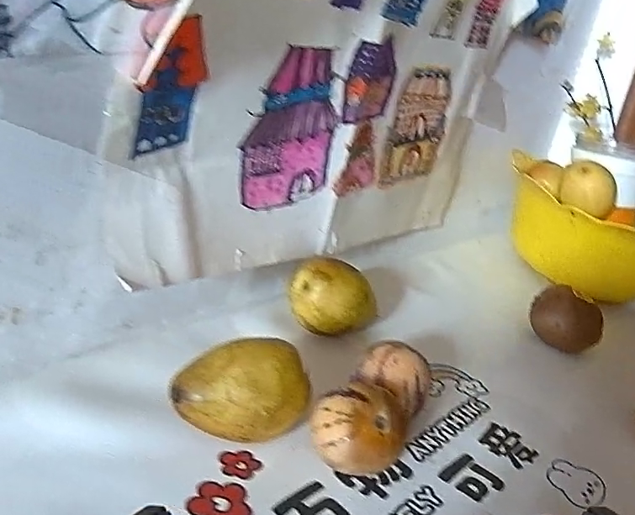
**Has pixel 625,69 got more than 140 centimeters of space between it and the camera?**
no

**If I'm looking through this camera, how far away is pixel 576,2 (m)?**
roughly 0.612 meters

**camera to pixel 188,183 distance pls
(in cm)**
roughly 36.5 centimeters

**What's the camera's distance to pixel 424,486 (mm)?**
roughly 317 millimeters

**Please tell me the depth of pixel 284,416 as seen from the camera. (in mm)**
roughly 305 millimeters

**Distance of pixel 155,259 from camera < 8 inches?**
no

